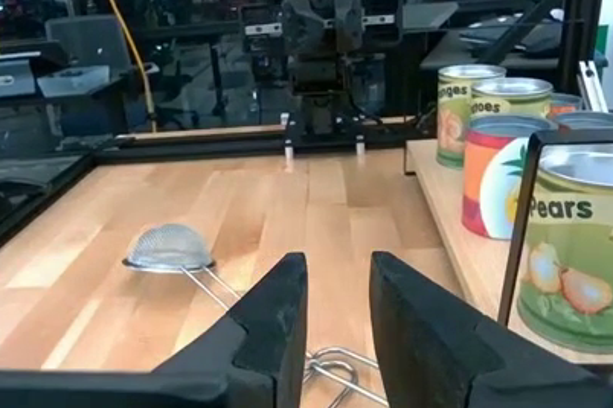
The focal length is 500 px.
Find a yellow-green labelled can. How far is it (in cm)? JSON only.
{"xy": [459, 78], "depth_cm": 50.0}
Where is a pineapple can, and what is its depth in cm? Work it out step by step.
Location: (500, 133)
Edge pixels: (470, 230), (517, 115)
Size in pixels = sqrt((517 - 470)^2 + (230 - 115)^2) = 124 px
Real size ≈ 10.3 cm
Depth = focal length * real size / size in pixels = 500 * 10.3 / 124 = 41.5 cm
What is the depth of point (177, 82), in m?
3.659
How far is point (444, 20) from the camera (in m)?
1.126
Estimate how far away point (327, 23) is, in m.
0.534
